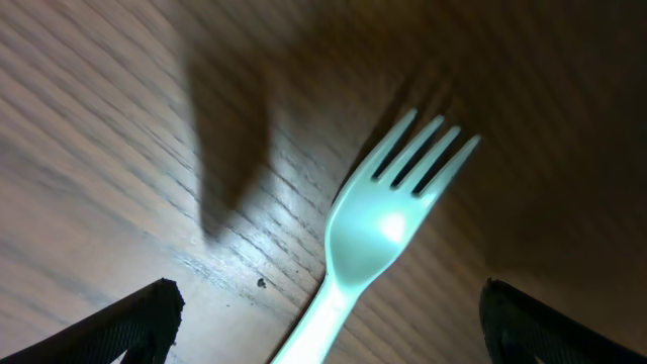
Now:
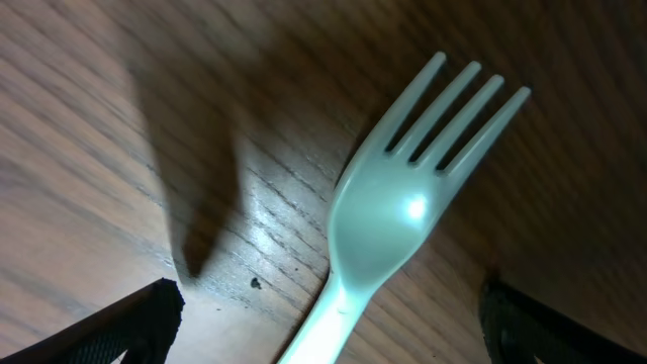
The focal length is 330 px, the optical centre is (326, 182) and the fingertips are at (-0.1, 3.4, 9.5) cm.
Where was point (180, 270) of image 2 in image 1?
[198, 270]
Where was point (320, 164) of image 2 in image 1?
[320, 184]
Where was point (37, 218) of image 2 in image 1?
[78, 223]
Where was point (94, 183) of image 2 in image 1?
[131, 194]
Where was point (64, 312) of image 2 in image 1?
[90, 306]
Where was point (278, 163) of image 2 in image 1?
[285, 182]
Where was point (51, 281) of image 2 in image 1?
[82, 278]
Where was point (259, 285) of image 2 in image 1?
[264, 285]
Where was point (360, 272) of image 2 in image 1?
[350, 276]
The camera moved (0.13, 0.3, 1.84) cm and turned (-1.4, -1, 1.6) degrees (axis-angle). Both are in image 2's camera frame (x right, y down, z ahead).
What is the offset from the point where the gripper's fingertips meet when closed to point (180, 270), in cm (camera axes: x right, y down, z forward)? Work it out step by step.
Match in image 1: (198, 270)
Lens distortion: small
Without the rotation = (198, 270) rotated by (1.4, 1, -1.6) degrees = (208, 264)
Shift in x = 208 − 180 = 28 px
Pixels from centre = 208 − 326 = -118 px
Depth = (focal length × move right − pixels from centre × move ahead) / shift = (330 × 0.13 − (-118) × 1.84) / 28 = (42.9 − (-217.12)) / 28 = 260.02 / 28 = 9.3 cm
Right of the camera = (x − centre x) × depth / focal length = (180 − 326) × 9.3 / 330 = -4.1 cm
Down from the camera = (y − centre y) × depth / focal length = (270 − 182) × 9.3 / 330 = 2.5 cm
Offset = (right, down, depth) − fingertips = (-4.1, 2.5, 9.3) − (-0.1, 3.4, 9.5) = (-4.0, -0.9, -0.2) cm
Between the fingers? maybe
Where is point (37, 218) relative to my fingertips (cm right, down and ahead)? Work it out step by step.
Match in image 1: (78, 223)
Lens distortion: small
Without the rotation = (78, 223) rotated by (1.4, 1, -1.6) degrees = (89, 221)
Shift in x = 89 − 37 = 52 px
Pixels from centre = 89 − 326 = -237 px
Depth = (focal length × move right − pixels from centre × move ahead) / shift = (330 × 0.13 − (-237) × 1.84) / 52 = (42.9 − (-436.08)) / 52 = 478.98 / 52 = 9.2 cm
Right of the camera = (x − centre x) × depth / focal length = (37 − 326) × 9.2 / 330 = -8.1 cm
Down from the camera = (y − centre y) × depth / focal length = (218 − 182) × 9.2 / 330 = 1.0 cm
Offset = (right, down, depth) − fingertips = (-8.1, 1.0, 9.2) − (-0.1, 3.4, 9.5) = (-8.0, -2.4, -0.3) cm
Between the fingers? no
